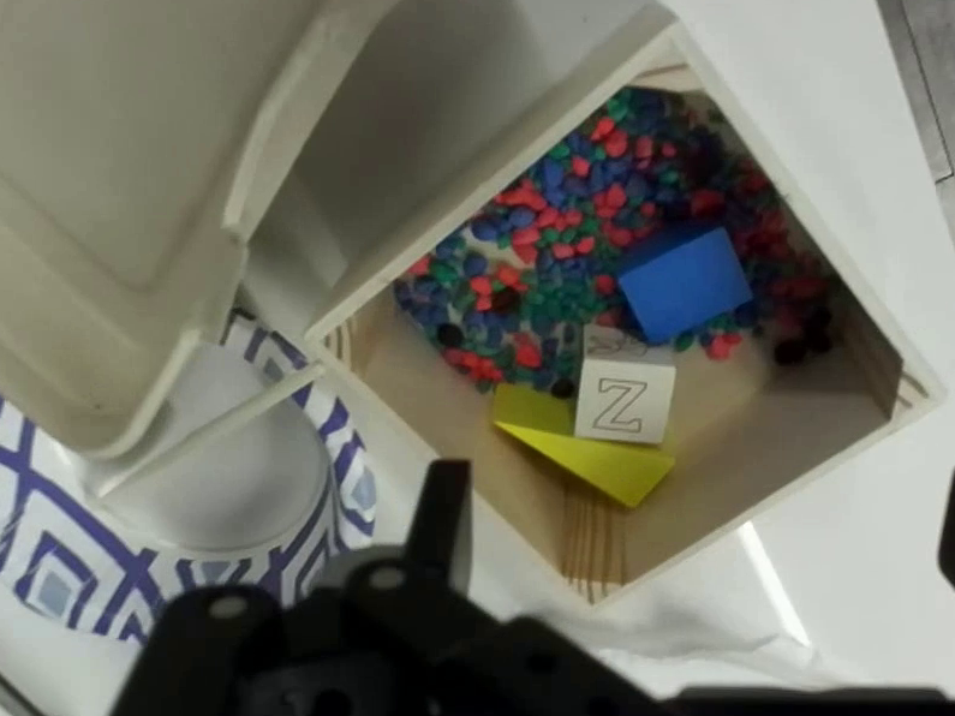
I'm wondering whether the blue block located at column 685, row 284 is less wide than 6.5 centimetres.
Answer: Yes
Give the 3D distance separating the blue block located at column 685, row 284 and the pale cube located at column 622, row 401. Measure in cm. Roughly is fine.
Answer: About 4 centimetres
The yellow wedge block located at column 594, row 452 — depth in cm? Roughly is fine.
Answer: About 30 centimetres
